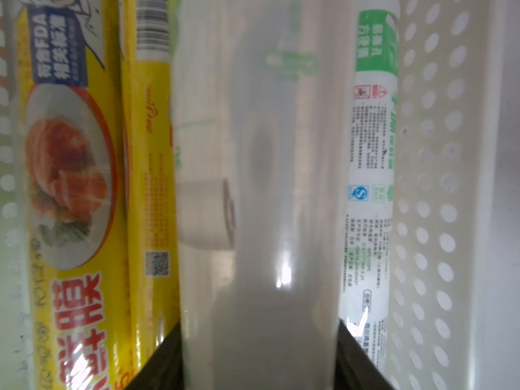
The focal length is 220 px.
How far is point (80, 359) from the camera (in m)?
0.09
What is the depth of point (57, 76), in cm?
8.5
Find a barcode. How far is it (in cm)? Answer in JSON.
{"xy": [157, 259], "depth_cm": 9.3}
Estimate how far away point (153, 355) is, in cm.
6.6
